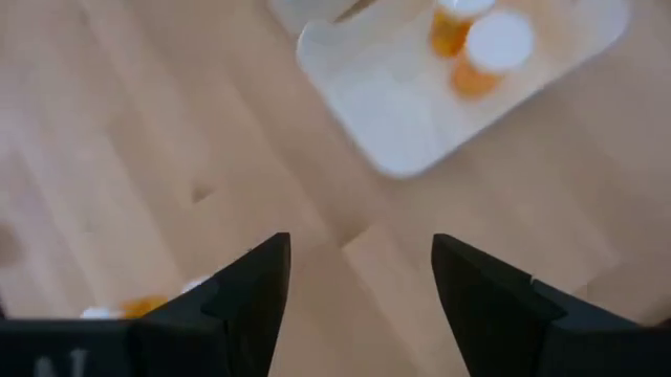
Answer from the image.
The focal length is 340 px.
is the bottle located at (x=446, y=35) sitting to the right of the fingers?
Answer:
yes
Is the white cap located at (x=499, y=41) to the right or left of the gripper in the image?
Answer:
right
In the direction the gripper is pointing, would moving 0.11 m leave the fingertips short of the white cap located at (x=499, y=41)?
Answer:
yes
